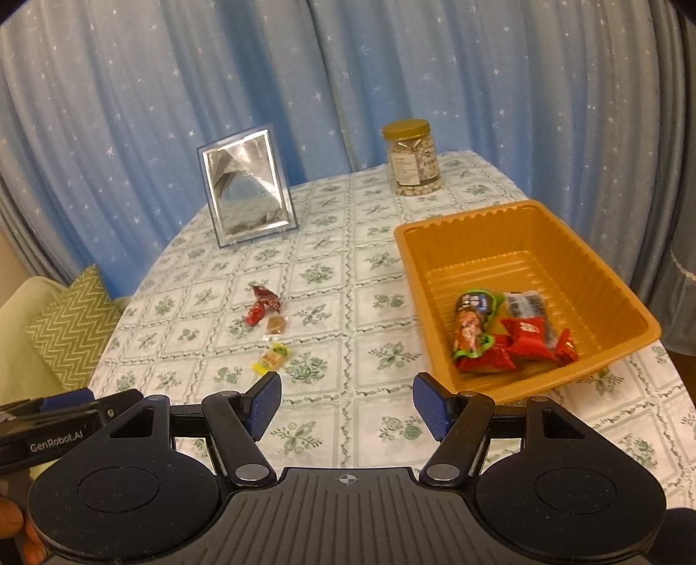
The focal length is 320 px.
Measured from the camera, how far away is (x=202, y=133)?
0.759 m

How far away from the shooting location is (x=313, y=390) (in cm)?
32.8

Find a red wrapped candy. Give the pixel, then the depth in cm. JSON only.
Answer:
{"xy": [259, 307], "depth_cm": 43.0}

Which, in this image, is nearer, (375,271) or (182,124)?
(375,271)

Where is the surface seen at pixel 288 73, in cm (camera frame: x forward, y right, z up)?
(63.6, -13.8, 54.4)

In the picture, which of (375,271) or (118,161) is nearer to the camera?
(375,271)

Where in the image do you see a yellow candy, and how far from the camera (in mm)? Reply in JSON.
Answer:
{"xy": [271, 357], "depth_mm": 365}

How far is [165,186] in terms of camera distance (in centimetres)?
86.1

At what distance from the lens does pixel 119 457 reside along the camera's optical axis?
52mm

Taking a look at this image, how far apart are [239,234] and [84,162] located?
0.815 m

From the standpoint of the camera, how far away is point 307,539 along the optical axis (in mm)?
41

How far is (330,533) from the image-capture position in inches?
1.64

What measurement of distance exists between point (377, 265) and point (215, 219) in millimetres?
351

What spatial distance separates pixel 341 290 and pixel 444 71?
640 millimetres

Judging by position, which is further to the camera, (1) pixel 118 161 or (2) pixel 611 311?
(1) pixel 118 161

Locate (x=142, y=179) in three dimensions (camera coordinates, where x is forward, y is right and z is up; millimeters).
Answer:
(836, -646, 383)

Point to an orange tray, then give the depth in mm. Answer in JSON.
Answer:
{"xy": [500, 226], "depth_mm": 393}

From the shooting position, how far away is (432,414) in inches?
4.01

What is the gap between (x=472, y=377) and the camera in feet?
0.936

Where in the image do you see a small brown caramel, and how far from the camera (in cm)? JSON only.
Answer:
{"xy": [276, 323], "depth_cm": 40.9}

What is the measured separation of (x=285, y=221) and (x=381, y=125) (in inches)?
17.39
